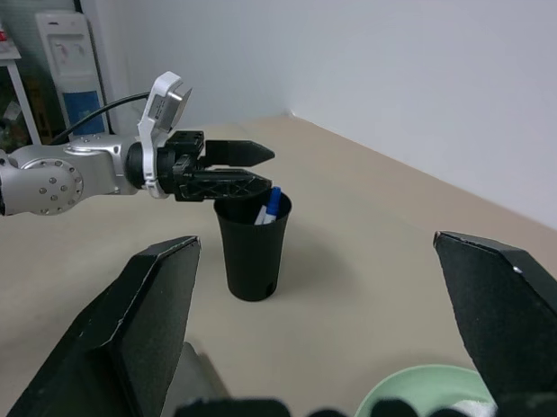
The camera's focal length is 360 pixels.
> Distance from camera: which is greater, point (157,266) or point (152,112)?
point (152,112)
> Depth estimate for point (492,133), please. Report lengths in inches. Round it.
23
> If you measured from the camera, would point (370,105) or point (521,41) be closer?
point (521,41)
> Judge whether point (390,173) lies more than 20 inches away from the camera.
yes
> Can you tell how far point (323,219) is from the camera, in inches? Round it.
22
